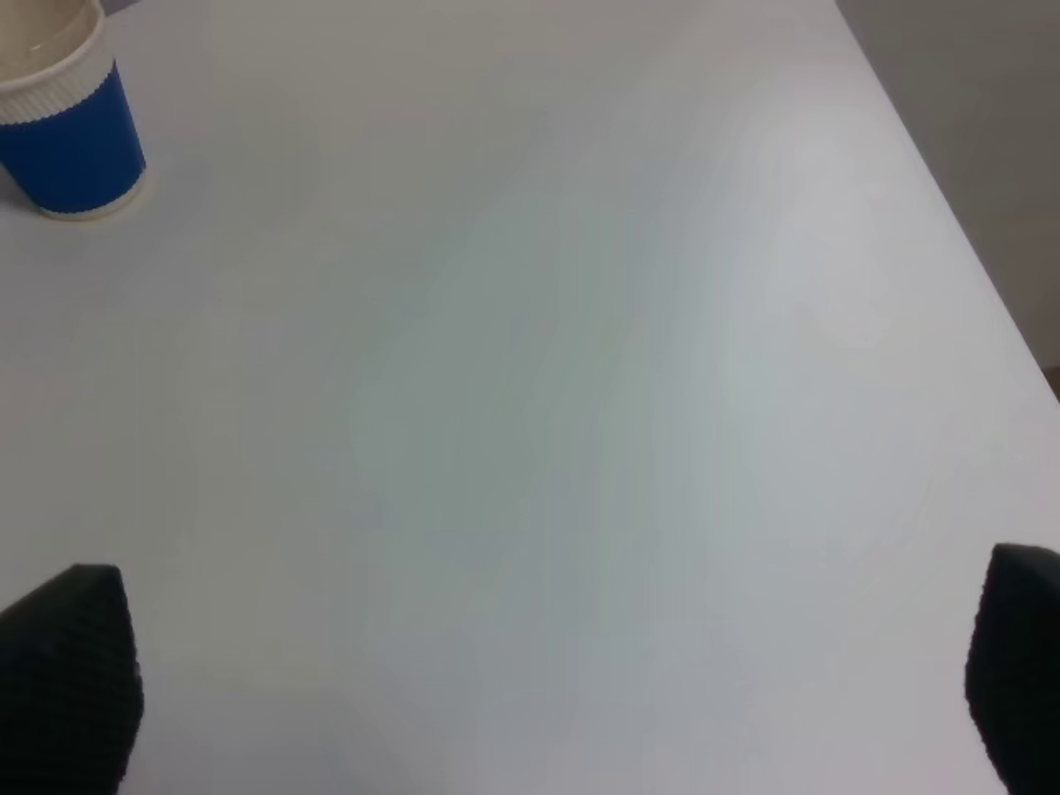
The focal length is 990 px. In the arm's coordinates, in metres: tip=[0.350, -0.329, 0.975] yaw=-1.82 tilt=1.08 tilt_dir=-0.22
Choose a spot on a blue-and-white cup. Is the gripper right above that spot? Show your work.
Blue-and-white cup: pixel (65, 123)
Spot straight below the gripper: below the image
Gap right in the image ≈ -0.207 m
Gap up in the image ≈ 0.317 m
Image right, in the arm's axes = (cos(yaw), sin(yaw)) = (cos(-1.82), sin(-1.82)) = (-0.247, -0.969)
Image up, in the arm's axes = (-sin(yaw), cos(yaw)) = (0.969, -0.247)
Move = gap right × image right + gap up × image up = -0.207 × (-0.247, -0.969) + 0.317 × (0.969, -0.247) = (0.358, 0.122) m
Target = tip + move = (0.350, -0.329) + (0.358, 0.122) = (0.708, -0.207) m
Distance to move = √(0.358² + 0.122²) = 0.378 m
Lined up (within 0.02 m)? 0.378 ≥ 0.02, so no
